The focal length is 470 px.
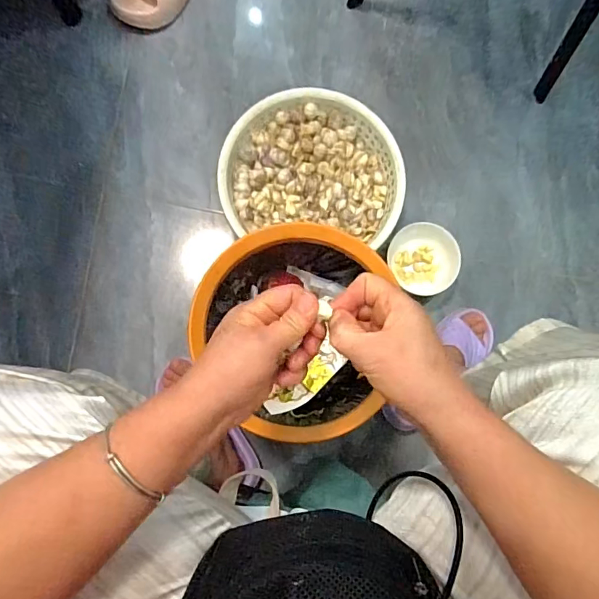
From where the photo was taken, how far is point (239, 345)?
331mm

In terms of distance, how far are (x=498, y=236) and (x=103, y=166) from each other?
2.352 feet

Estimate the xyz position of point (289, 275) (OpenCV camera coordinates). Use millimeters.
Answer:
(-13, -30, 682)

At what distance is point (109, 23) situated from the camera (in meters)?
0.921

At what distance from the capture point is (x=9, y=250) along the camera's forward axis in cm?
83.9

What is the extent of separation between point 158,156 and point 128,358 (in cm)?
36.2

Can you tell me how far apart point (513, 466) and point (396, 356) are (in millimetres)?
111

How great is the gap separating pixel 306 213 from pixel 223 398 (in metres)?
0.521

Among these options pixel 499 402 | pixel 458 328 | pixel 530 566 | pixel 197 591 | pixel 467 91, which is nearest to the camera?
pixel 530 566

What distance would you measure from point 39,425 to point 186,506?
0.145m

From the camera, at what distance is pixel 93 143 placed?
875mm

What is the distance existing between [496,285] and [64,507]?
0.777 meters

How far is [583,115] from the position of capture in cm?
90.6

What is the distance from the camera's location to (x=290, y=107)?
2.658 ft

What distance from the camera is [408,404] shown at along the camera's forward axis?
1.016 ft

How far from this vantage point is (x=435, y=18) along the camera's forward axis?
93.2 cm

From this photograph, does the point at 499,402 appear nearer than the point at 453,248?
Yes

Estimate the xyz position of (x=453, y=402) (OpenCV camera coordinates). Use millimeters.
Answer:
(106, 72, 309)

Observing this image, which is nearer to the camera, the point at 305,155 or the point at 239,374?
the point at 239,374

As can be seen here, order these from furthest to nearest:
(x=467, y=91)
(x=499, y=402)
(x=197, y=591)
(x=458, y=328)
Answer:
(x=467, y=91)
(x=458, y=328)
(x=499, y=402)
(x=197, y=591)

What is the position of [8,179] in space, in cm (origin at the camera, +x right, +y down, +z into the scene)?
(-50.3, -20.0, 86.5)

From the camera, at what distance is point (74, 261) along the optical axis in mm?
838

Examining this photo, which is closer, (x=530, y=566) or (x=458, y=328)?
(x=530, y=566)
